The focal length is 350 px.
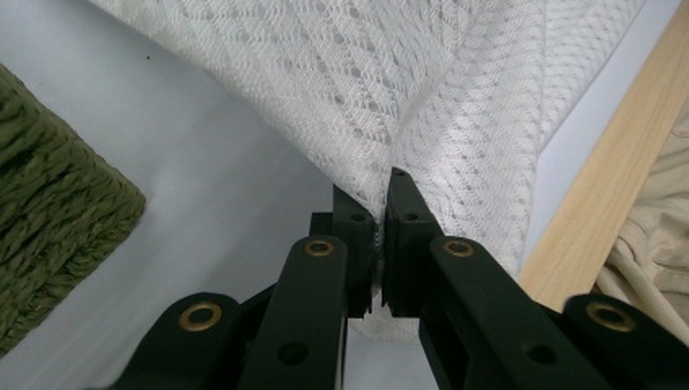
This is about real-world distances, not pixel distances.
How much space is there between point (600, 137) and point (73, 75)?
254mm

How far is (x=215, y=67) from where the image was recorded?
3.86 inches

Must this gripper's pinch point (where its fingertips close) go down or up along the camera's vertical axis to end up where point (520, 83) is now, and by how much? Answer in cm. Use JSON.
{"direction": "up", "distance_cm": 5.4}

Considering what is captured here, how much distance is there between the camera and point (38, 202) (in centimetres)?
8.0

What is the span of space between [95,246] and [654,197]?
30.9 centimetres

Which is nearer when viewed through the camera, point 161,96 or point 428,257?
point 428,257

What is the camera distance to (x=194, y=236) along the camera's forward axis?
0.417 feet

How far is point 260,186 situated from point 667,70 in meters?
0.26

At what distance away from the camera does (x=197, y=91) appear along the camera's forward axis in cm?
14.0

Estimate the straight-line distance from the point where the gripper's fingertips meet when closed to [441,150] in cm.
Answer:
5.1

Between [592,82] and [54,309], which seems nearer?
[54,309]

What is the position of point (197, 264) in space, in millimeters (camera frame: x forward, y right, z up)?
(125, -52, -24)

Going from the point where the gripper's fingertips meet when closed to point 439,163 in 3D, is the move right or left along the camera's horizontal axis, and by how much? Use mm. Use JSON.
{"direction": "right", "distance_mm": 29}

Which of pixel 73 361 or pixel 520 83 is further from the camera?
pixel 520 83

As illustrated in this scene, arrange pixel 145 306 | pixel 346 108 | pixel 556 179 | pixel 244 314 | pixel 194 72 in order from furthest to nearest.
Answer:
1. pixel 556 179
2. pixel 194 72
3. pixel 145 306
4. pixel 346 108
5. pixel 244 314

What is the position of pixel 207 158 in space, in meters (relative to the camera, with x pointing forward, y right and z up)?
(0.135, -0.053, 0.014)

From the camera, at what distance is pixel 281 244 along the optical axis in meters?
0.13

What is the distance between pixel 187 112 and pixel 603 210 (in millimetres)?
207

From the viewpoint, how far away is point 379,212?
0.303 feet

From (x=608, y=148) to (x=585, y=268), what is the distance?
0.07 m

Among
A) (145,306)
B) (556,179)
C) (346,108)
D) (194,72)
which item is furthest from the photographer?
(556,179)

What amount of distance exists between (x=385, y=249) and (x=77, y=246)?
0.09 meters

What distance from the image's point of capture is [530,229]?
0.17 m

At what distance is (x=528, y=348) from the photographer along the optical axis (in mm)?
50

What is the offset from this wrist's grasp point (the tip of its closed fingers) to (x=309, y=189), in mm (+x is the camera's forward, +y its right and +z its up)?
(29, -24, 4)

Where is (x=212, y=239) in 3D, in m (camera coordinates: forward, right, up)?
(0.128, -0.048, -0.016)

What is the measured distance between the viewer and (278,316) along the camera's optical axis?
0.06m
